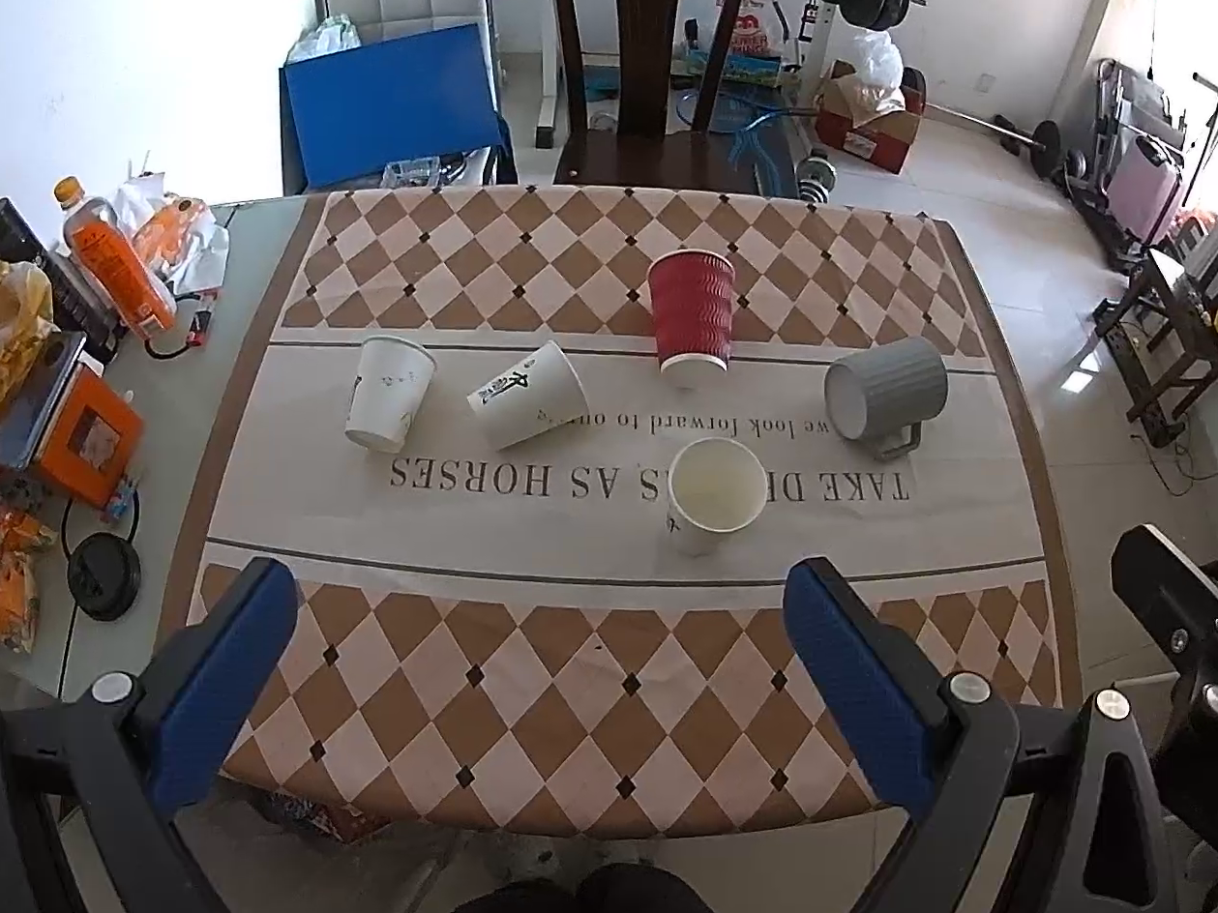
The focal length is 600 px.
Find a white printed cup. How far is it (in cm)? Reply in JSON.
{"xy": [530, 396], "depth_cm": 49.7}
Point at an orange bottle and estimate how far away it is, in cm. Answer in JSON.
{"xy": [112, 265], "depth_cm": 52.8}
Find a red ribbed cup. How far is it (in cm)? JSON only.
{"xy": [690, 323], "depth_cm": 52.3}
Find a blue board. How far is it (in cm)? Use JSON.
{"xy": [393, 105], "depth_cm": 116.1}
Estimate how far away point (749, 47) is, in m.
1.737
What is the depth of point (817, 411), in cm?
54.2
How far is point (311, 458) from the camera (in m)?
0.540
